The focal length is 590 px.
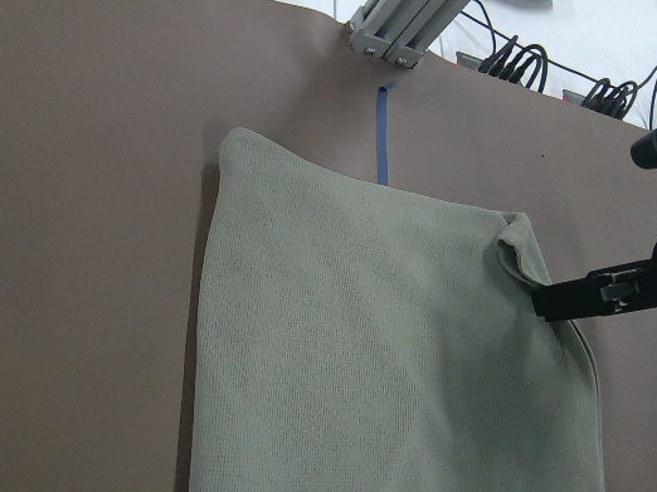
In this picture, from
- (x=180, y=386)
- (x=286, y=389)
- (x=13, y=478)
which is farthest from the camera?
(x=286, y=389)

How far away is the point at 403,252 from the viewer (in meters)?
0.473

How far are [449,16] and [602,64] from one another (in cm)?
48.1

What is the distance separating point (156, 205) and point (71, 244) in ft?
0.204

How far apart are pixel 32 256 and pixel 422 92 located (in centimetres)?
36.5

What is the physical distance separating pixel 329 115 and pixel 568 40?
52.4 cm

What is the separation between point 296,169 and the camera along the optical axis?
0.453 meters

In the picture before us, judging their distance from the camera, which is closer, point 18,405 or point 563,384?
point 18,405

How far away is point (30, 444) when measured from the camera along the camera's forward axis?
0.311 m

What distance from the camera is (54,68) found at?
0.395m

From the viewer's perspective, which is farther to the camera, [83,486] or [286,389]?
[286,389]

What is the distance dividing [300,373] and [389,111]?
0.824 ft

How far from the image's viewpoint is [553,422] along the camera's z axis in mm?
473

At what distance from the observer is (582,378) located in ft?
1.674

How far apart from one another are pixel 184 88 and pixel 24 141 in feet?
0.398

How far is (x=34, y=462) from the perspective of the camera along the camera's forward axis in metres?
0.309

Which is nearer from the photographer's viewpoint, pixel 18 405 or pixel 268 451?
pixel 18 405

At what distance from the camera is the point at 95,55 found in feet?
1.353

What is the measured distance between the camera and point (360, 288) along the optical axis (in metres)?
0.443

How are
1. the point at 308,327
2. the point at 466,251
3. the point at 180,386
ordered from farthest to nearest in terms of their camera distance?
the point at 466,251 > the point at 308,327 > the point at 180,386

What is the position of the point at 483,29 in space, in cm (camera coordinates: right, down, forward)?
(19.8, -27.7, 76.7)

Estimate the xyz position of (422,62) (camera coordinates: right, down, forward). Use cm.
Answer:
(8.8, -17.3, 56.1)

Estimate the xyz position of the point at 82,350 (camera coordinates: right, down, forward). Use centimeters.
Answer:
(-14.6, 6.2, 34.0)
